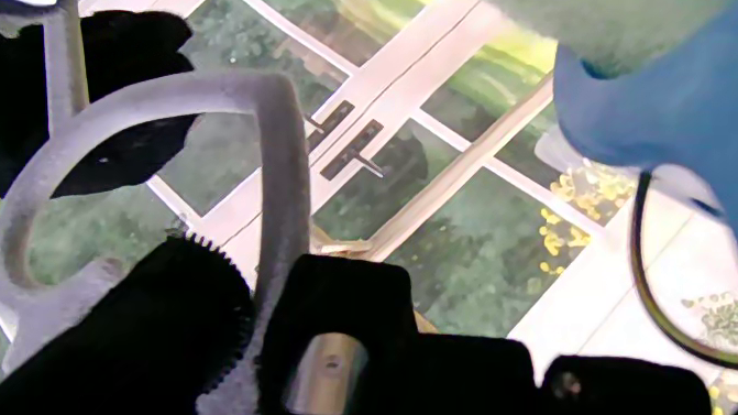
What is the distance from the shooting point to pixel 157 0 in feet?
2.410

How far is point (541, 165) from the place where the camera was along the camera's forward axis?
51.9 centimetres

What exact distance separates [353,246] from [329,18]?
0.277 meters

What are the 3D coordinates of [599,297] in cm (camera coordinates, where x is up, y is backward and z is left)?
(-7.0, -45.1, -18.0)

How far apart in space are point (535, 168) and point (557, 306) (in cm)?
12.7

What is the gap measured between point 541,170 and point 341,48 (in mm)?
249

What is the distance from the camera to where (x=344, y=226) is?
52.6cm

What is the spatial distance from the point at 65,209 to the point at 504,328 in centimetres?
45.2

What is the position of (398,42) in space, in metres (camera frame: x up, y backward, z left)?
(0.165, -0.626, -0.032)

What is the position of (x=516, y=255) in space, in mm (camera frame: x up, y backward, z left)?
(-40, -480, -121)

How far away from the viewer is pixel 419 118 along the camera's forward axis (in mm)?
572

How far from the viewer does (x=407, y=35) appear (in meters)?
0.629

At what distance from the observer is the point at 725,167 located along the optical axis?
0.224 ft

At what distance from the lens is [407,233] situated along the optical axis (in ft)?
1.675

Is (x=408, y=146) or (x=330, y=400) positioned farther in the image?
(x=408, y=146)

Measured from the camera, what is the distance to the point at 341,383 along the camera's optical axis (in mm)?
76

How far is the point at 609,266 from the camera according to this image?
1.516 feet

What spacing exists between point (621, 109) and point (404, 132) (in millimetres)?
488

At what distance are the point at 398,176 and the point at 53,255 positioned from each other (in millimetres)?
347
